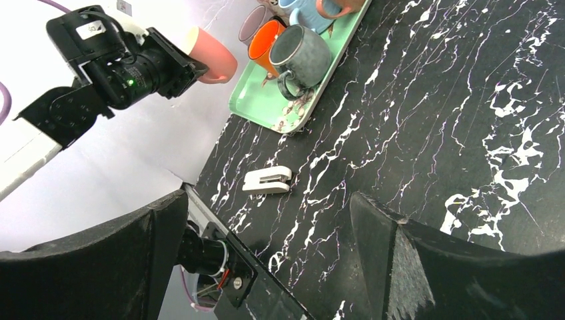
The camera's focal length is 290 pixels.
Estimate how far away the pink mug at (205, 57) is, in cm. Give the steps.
Real size ≈ 10.7 cm
Endpoints: (186, 38), (228, 80)
Size in the image = √((228 − 186)² + (80 − 38)²) = 59 px
Distance from the camera = focal length × real size ÷ size in the image = 290 × 10.7 ÷ 59 = 52.6 cm
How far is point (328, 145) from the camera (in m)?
0.462
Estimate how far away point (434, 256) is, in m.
0.069
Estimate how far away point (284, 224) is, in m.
0.469
